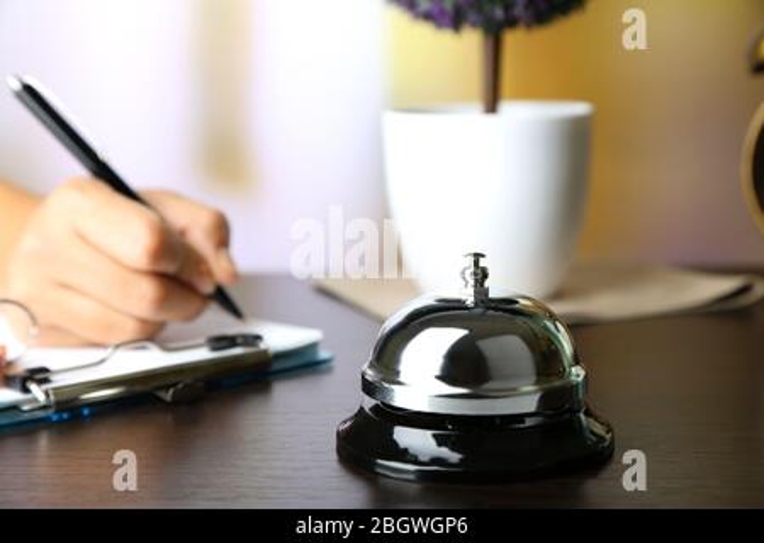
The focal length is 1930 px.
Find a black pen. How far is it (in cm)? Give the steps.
Position in the image: (90, 158)
Edges: (11, 77), (243, 318)
Size in the image = sqrt((243 - 11)^2 + (318 - 77)^2) = 335 px
Physical size: about 13.2 cm
Depth = focal length * physical size / size in the image = 1930 * 13.2 / 335 = 76.0 cm
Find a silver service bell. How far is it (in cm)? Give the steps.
Position in the image: (474, 392)
Edges: (365, 396), (583, 389)
Size in the image = sqrt((583 - 365)^2 + (396 - 389)^2) = 218 px
Physical size: about 6.9 cm
Depth = focal length * physical size / size in the image = 1930 * 6.9 / 218 = 61.1 cm
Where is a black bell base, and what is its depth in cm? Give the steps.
Position in the image: (472, 443)
Edges: (337, 443), (612, 447)
Size in the image = sqrt((612 - 337)^2 + (447 - 443)^2) = 275 px
Physical size: about 8.7 cm
Depth = focal length * physical size / size in the image = 1930 * 8.7 / 275 = 61.1 cm
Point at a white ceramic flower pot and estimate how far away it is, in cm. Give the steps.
Position in the image: (489, 190)
Edges: (387, 195), (586, 185)
Size in the image = sqrt((586 - 387)^2 + (195 - 185)^2) = 199 px
Physical size: about 8.9 cm
Depth = focal length * physical size / size in the image = 1930 * 8.9 / 199 = 86.3 cm
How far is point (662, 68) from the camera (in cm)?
108.6
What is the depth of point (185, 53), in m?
1.107
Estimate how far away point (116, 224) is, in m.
0.764
